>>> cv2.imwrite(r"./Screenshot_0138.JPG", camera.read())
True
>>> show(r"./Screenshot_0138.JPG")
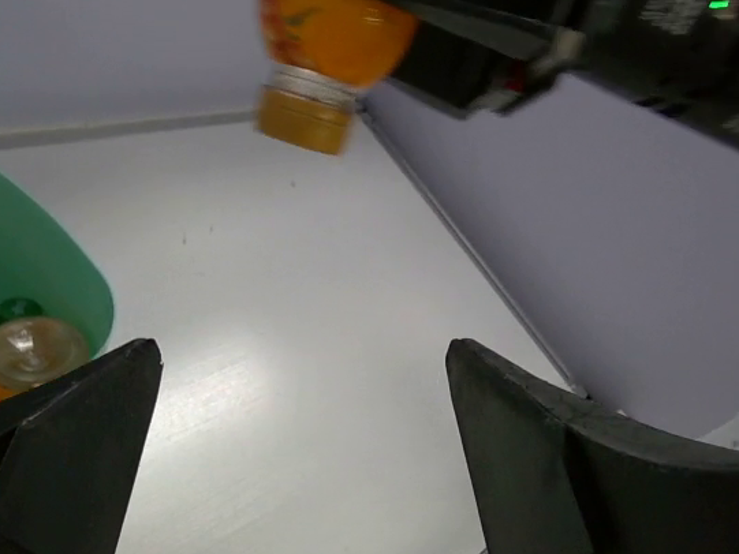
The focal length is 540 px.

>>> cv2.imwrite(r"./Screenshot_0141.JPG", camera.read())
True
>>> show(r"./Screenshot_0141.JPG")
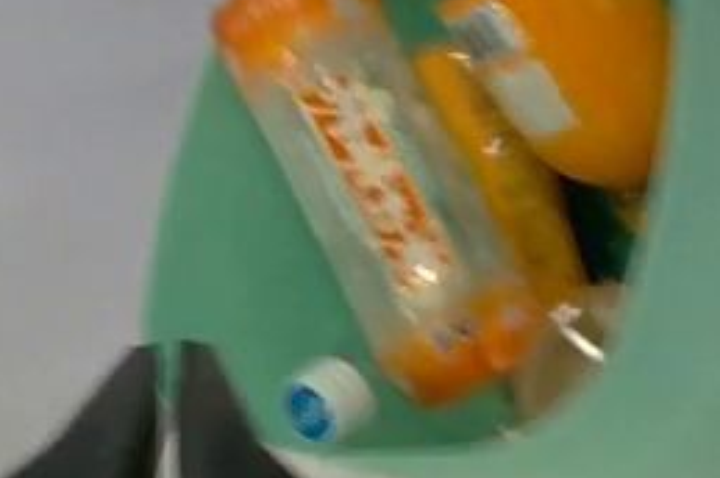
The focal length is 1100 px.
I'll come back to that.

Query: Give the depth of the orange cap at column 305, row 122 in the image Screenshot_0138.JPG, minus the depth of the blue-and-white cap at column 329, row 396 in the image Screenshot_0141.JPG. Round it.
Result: -20 cm
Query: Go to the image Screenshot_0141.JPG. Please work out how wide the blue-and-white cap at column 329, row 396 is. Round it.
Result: 3 cm
